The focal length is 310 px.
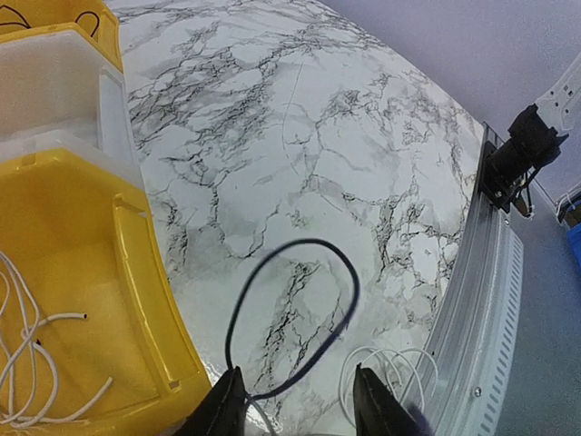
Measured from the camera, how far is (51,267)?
0.14 m

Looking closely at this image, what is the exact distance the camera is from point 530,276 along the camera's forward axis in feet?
1.14

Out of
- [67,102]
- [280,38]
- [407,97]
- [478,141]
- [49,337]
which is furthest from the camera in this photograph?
[478,141]

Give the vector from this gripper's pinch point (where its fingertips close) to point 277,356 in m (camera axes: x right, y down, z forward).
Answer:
(-0.013, 0.028, 0.084)

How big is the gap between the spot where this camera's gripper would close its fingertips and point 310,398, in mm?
95

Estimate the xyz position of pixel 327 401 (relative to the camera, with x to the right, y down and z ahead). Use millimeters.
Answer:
(20, 112, 172)

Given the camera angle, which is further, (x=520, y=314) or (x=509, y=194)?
(x=509, y=194)

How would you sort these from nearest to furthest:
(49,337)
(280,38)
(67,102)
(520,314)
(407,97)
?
(49,337), (67,102), (520,314), (280,38), (407,97)

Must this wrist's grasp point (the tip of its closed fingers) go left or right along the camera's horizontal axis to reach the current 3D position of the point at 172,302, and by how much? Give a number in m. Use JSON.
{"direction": "left", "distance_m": 0.061}

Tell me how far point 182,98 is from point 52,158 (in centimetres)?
17.9

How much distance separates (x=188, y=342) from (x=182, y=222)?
9.1cm

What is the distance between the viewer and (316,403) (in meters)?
0.17

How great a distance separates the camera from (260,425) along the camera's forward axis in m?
0.15

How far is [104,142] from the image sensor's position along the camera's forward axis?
0.502 feet

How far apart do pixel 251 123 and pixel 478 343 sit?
30.3 cm

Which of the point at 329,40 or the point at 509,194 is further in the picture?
the point at 329,40

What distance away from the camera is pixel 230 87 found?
289 millimetres

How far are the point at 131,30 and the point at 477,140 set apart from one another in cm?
59.0

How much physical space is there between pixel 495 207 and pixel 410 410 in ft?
1.10

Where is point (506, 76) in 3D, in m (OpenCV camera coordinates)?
(0.456, -0.319, 0.505)

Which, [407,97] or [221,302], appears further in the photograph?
[407,97]

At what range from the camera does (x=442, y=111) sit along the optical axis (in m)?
0.49

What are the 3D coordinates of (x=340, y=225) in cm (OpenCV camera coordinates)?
(3.7, 0.1, 25.0)

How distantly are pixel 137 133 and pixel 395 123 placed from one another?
1.026ft

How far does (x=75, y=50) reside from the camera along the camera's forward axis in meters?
0.15

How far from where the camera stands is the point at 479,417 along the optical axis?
205mm

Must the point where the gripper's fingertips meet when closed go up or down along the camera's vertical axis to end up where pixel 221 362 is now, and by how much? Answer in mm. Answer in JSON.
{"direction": "down", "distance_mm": 27}
